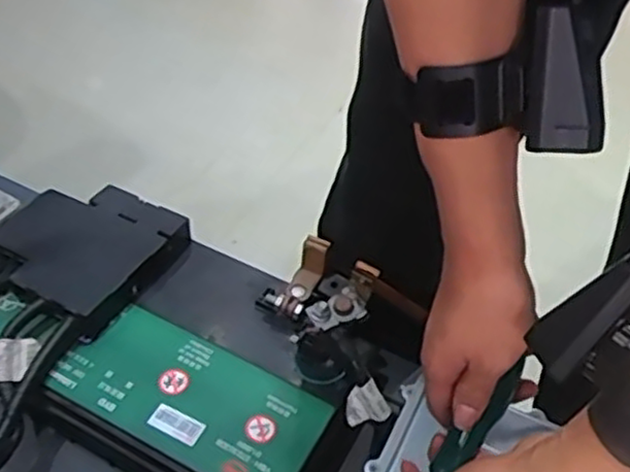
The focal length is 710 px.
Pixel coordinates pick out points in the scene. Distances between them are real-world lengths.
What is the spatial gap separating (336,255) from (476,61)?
0.29m

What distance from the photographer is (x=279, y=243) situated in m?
1.23

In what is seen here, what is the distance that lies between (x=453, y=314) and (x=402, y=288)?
0.21 metres

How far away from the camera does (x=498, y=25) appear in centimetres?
35.2

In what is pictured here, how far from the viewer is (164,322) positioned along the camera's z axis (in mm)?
611

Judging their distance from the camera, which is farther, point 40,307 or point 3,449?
point 40,307

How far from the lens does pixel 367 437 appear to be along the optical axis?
604 millimetres

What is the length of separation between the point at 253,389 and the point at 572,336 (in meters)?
0.30

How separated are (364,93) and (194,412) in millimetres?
284

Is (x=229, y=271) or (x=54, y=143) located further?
(x=54, y=143)

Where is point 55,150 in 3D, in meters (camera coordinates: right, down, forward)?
(-0.508, -0.166, 1.377)

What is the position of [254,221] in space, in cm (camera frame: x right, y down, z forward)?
(-10.8, -2.6, 125.3)

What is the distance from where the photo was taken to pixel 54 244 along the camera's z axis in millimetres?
635

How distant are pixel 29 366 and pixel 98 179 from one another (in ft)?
3.02

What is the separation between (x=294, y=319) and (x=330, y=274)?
0.178 feet

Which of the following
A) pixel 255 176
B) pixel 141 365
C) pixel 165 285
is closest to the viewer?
pixel 141 365

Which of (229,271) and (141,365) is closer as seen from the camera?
(141,365)

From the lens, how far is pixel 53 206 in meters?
0.67

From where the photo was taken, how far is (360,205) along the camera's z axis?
578mm

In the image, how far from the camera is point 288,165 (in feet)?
4.42

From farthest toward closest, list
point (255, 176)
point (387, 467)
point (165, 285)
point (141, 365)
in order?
point (255, 176), point (165, 285), point (141, 365), point (387, 467)

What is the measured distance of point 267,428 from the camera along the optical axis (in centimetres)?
54.9

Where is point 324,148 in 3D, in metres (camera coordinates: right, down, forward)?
(0.018, -0.169, 1.377)
